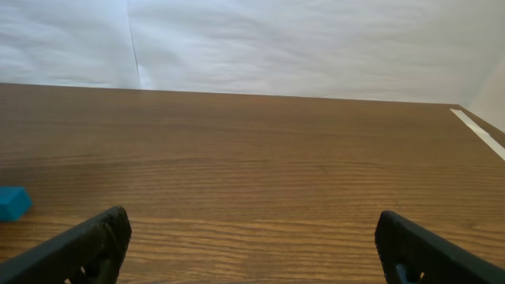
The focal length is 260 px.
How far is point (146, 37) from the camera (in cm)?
54.7
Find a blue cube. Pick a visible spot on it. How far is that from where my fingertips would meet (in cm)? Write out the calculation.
Where the fingertips would meet: pixel (252, 224), depth ≈ 9.9 cm
Blue cube: pixel (13, 203), depth ≈ 28.3 cm
Ahead = object depth - fingertip depth = 28.3 - 9.9 = 18.4 cm
Right of the fingertips ≈ -26.3 cm
Down from the fingertips ≈ 3.4 cm
Total distance = sqrt(ahead^2 + right^2 + down^2) = sqrt(18.4^2 + (-26.3)^2 + 3.4^2) = 32.3 cm
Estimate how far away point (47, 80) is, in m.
0.599
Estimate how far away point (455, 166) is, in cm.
42.6
